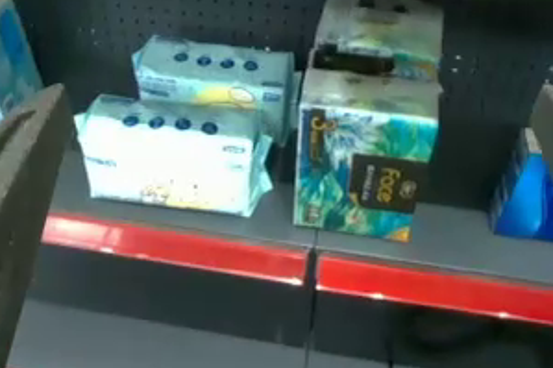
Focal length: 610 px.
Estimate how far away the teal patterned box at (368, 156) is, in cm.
61.0
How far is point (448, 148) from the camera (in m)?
0.829
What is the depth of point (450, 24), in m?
0.803
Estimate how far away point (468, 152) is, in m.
0.821
